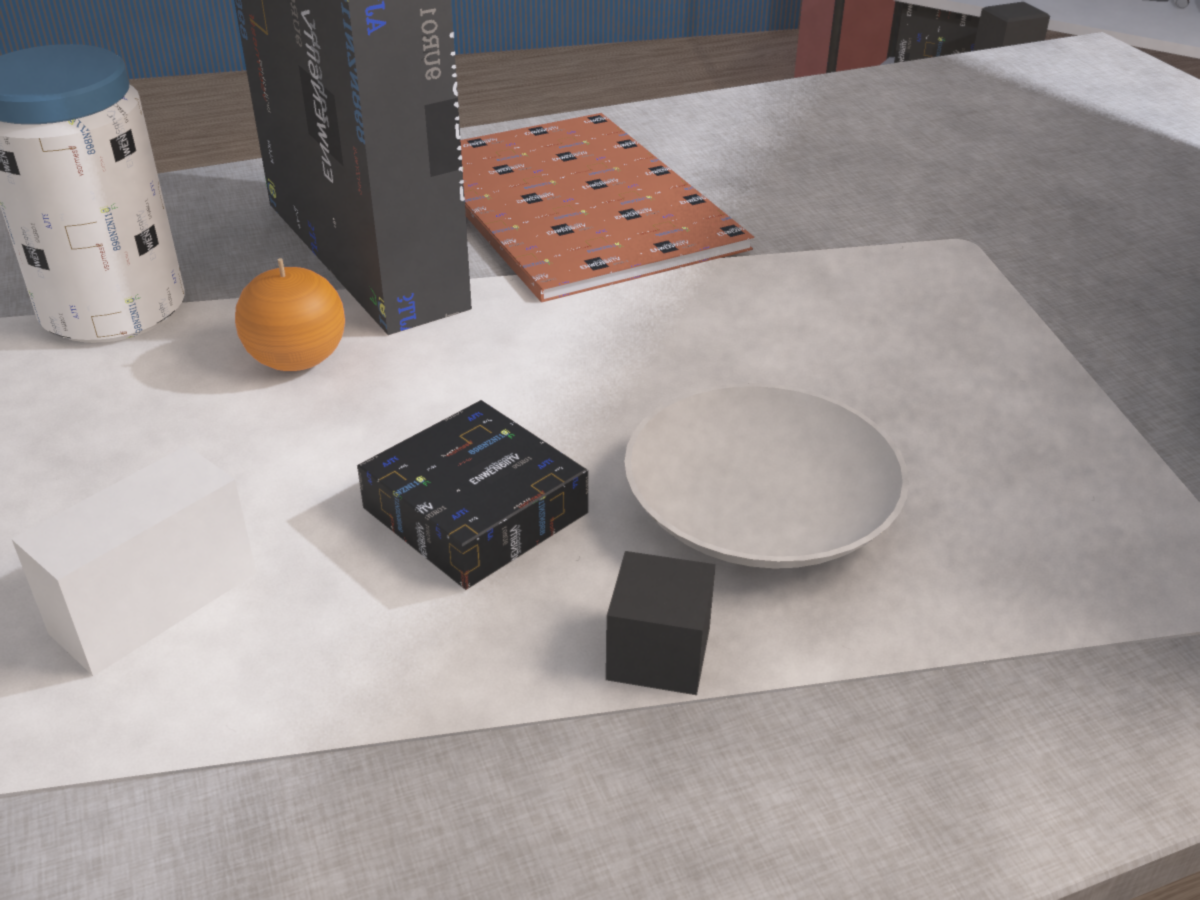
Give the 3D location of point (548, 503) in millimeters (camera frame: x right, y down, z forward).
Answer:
(-24, 25, 571)

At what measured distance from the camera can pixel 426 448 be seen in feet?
1.944

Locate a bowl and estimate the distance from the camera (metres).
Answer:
[766,474], 0.618 metres

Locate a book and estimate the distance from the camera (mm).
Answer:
(587, 207), 833 mm

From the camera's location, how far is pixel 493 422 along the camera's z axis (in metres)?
0.609

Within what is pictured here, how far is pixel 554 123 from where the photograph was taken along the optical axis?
943 mm

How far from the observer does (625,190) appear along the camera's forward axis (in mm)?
854

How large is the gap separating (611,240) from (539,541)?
28.4cm

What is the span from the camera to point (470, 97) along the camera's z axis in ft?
9.427

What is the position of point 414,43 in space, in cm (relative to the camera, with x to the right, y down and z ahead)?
(-9.6, -21.0, 63.3)

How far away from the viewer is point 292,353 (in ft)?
2.184

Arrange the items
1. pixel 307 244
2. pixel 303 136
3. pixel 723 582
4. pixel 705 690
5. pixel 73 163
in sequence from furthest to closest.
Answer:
pixel 307 244 > pixel 303 136 > pixel 73 163 > pixel 723 582 > pixel 705 690

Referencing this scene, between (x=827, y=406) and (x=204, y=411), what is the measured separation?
33.3cm

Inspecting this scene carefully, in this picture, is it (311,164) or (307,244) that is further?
(307,244)

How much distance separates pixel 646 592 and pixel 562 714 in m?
0.061

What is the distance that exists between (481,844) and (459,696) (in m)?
0.071

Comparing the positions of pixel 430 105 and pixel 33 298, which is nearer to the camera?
pixel 430 105

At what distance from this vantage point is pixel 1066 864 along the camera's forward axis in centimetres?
45.0

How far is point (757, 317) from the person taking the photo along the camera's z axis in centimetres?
74.2
